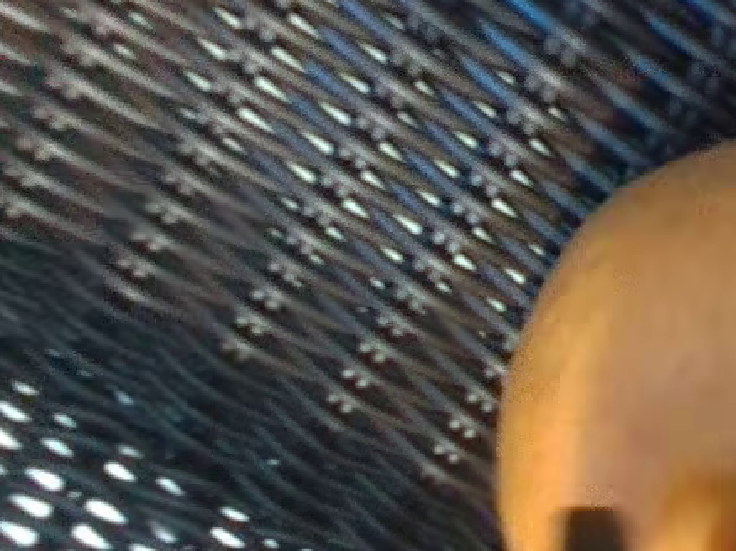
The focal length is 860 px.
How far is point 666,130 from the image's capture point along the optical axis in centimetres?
18.7

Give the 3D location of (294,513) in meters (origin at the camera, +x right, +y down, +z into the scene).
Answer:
(-0.019, 0.061, 0.223)

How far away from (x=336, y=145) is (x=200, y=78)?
0.034 metres

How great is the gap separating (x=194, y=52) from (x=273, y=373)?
0.255ft

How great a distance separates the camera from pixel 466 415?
210 millimetres

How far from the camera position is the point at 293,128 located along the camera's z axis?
20.1 centimetres

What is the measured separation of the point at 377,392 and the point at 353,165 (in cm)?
5.6

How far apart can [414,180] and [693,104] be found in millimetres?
63

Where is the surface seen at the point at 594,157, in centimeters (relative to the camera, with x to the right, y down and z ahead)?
(5.1, -2.7, 19.1)

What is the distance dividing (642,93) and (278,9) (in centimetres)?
8.2

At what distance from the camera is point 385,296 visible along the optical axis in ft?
0.677

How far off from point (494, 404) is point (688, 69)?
88 mm

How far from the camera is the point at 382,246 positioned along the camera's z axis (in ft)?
0.668

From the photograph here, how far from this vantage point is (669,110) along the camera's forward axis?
0.186m

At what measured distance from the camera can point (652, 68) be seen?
0.185 meters

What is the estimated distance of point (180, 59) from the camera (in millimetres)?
201

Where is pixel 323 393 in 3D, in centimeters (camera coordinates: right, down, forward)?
(-1.1, 3.0, 21.5)

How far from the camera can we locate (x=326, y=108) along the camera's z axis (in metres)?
0.198
